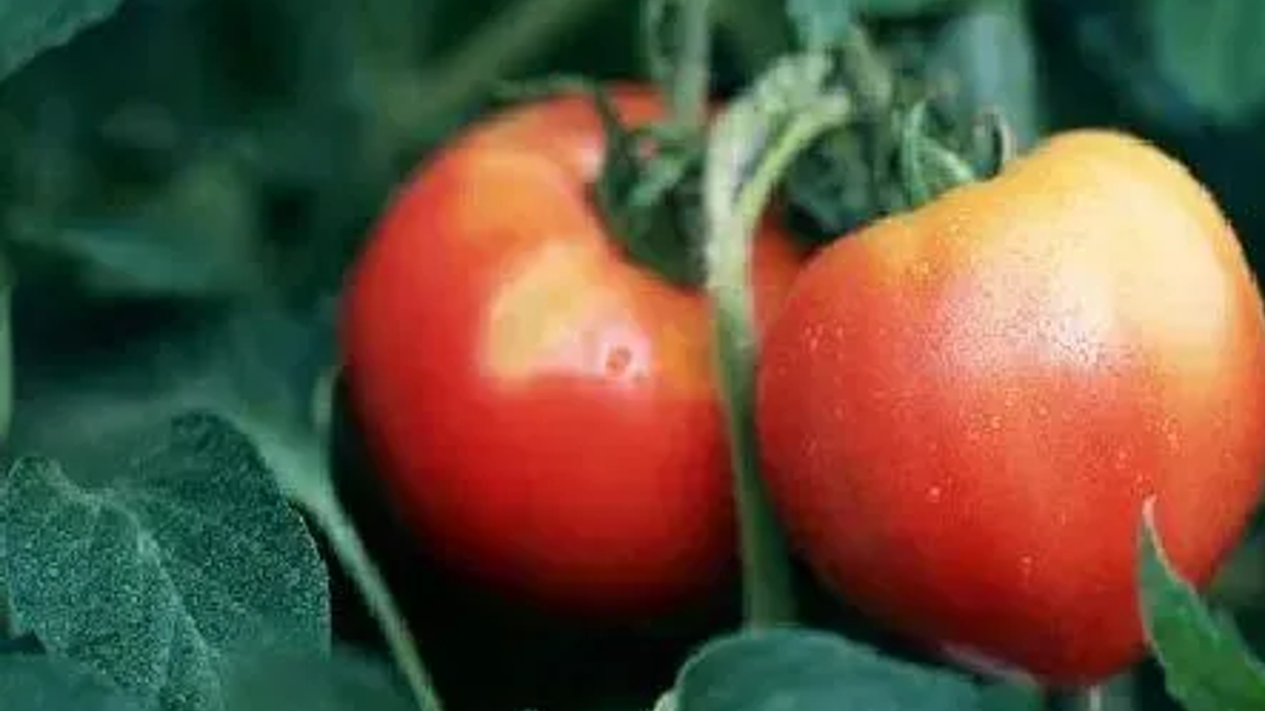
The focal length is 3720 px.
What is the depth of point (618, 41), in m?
0.611
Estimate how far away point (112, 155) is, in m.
0.589
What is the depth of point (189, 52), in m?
0.604
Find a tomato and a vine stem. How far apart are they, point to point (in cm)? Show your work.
Tomato: at (1020, 406), depth: about 44.2 cm
Vine stem: at (735, 292), depth: about 47.4 cm
Offset in the image plane: about 3.7 cm
Depth offset = 47.4 - 44.2 = 3.2 cm
Distance = sqrt(offset in the image plane^2 + depth offset^2) = sqrt(3.7^2 + 3.2^2) = 4.9 cm
